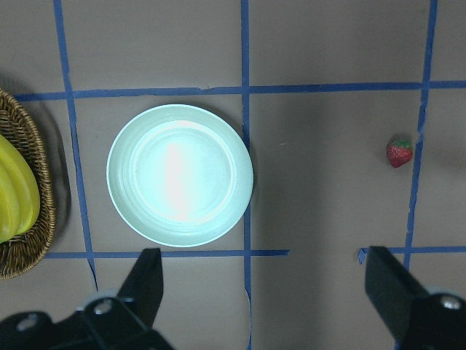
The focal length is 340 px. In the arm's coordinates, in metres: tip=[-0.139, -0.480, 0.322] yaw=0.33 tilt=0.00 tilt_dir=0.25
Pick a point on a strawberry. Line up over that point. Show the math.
Strawberry: pixel (400, 149)
Spot straight below the gripper: (251, 154)
Error right in the picture ≈ 0.193 m
Error up in the picture ≈ 0.006 m
Picture right, in the arm's axes = (cos(yaw), sin(yaw)) = (cos(0.33), sin(0.33)) = (0.946, 0.324)
Picture up, in the arm's axes = (-sin(yaw), cos(yaw)) = (-0.324, 0.946)
Move = error right * picture right + error up * picture up = 0.193 * (0.946, 0.324) + 0.006 * (-0.324, 0.946) = (0.181, 0.068) m
Target = tip + move = (-0.139, -0.480) + (0.181, 0.068) = (0.042, -0.412) m
Distance to move = sqrt(0.181^2 + 0.068^2) = 0.193 m
Lined up before moving (within 0.02 m)? 0.193 >= 0.02, so no
